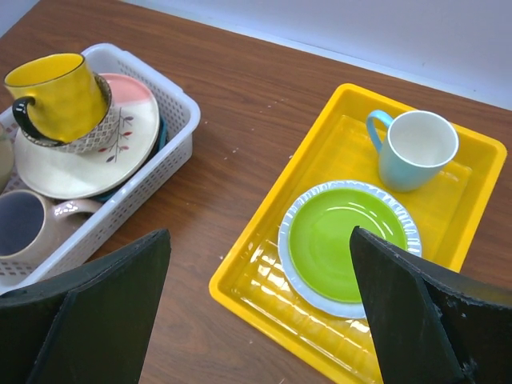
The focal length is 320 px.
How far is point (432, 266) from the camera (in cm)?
9.4
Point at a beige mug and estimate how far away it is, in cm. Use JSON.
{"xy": [36, 224], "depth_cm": 37.5}
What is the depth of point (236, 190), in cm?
50.0
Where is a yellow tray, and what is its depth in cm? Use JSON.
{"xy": [250, 284], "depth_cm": 43.6}
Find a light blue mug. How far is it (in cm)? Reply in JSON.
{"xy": [420, 143], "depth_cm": 42.2}
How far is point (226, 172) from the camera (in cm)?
51.5
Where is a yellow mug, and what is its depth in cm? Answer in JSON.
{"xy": [59, 106], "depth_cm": 34.2}
